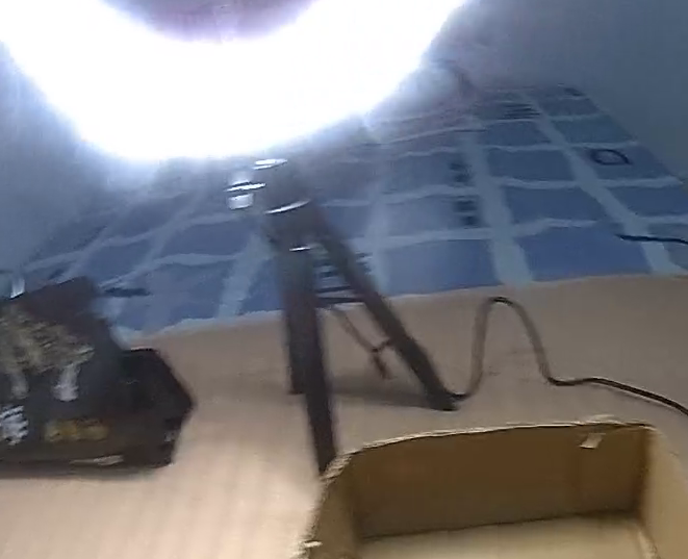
How far does point 596,14 lie from the point of view of this shot?
A) 1.40 m
B) 2.65 m
A)
How far does point 155,378 lie from the point of view of this shot?
A) 0.79 m
B) 0.43 m
C) 1.46 m
B)
How far does point 72,221 lie from the point of view of this shot?
A) 0.52 m
B) 1.13 m
B)
